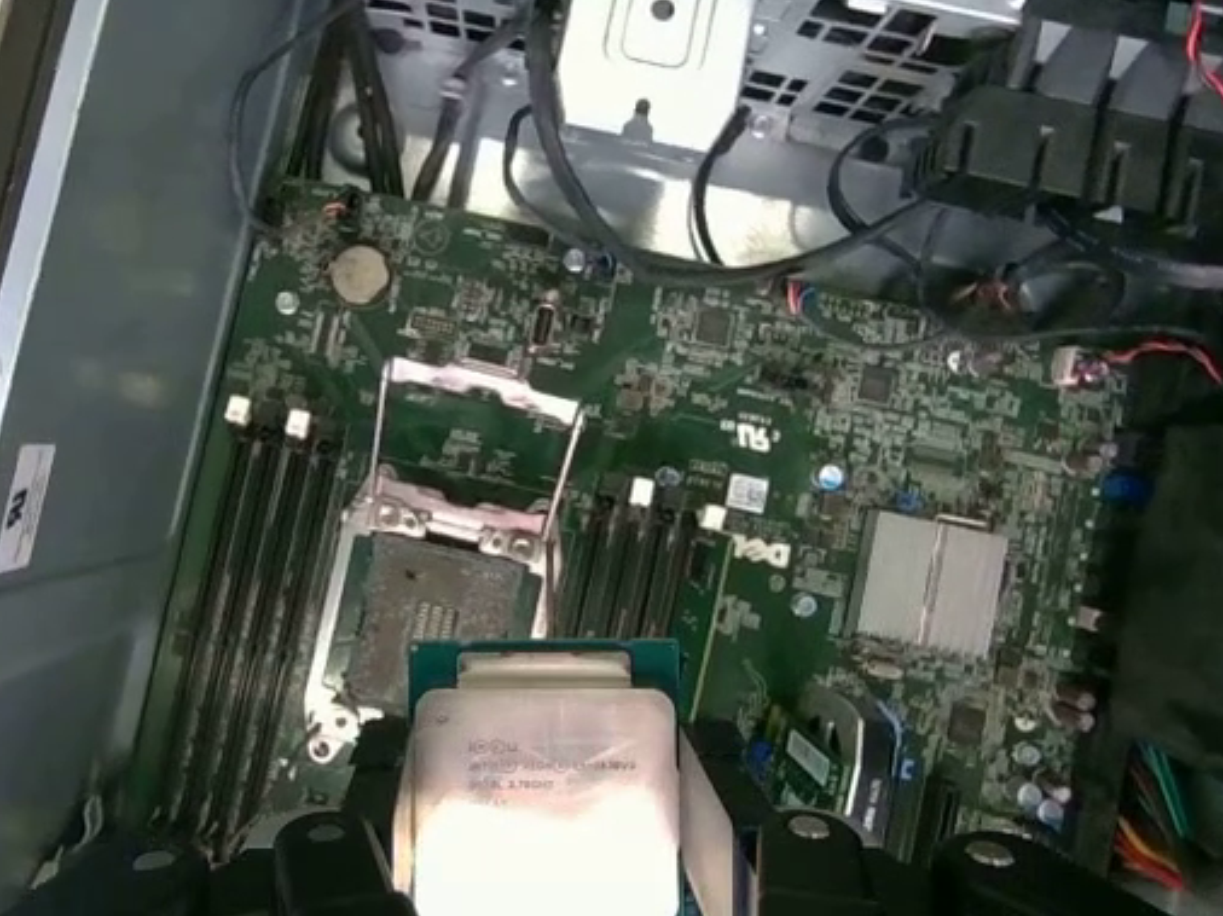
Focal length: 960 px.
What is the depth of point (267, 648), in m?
0.32
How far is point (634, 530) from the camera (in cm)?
31.9
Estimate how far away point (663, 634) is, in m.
0.32
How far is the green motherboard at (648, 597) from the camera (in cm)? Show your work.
Physical size ≈ 30.1 cm
Endpoints: (194, 503), (1065, 684)
Size in the image = √((1065 - 194)² + (684 - 503)²) = 890 px
Depth = focal length × physical size / size in the image = 960 × 30.1 / 890 = 32.5 cm
